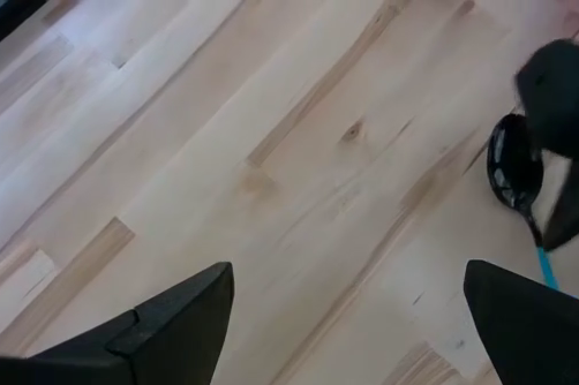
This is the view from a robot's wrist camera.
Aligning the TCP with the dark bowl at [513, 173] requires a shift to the right.
